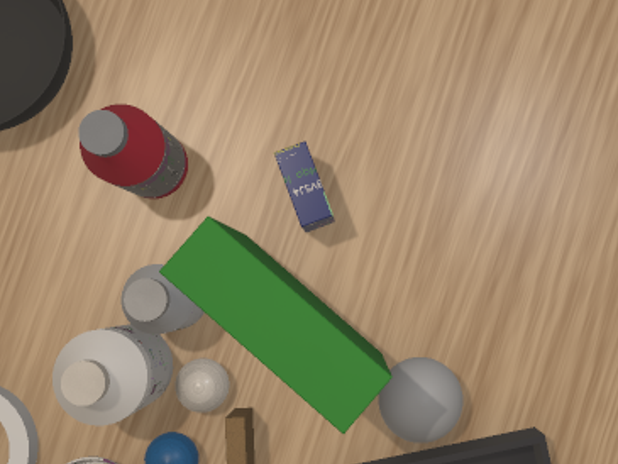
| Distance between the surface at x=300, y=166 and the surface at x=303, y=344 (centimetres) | 19.3 centimetres |
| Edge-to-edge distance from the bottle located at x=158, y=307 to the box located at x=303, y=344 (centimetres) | 0.7 centimetres |
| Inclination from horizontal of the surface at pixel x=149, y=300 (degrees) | 0 deg |
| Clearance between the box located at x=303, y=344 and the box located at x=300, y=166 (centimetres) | 3.4 centimetres |
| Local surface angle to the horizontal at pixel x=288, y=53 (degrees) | 0 deg |
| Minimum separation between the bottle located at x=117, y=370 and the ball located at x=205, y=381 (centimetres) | 0.7 centimetres |
